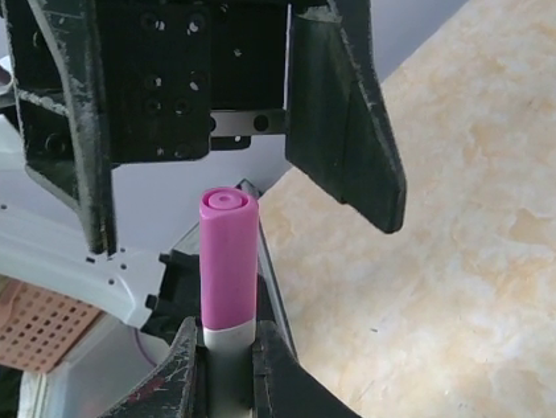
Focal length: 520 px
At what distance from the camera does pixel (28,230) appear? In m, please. ~0.440 m
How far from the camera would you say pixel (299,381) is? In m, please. ~0.094 m
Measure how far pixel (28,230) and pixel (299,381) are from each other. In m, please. ~0.411 m
